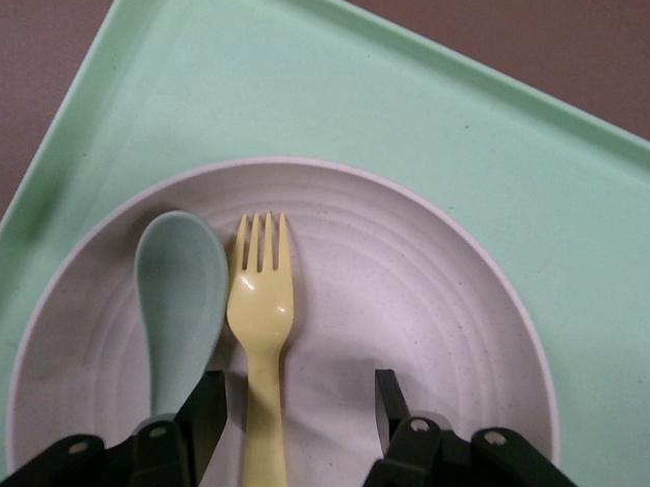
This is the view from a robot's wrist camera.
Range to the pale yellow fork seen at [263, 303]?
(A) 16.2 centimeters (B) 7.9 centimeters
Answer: A
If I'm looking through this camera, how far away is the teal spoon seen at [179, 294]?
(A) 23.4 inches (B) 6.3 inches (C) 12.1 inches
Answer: B
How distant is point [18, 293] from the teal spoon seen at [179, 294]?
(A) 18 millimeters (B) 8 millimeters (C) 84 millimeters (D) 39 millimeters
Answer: C
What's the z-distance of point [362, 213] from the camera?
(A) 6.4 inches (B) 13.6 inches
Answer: A
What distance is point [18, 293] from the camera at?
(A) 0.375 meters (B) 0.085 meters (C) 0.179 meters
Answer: C
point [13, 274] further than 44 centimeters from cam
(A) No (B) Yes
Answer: A
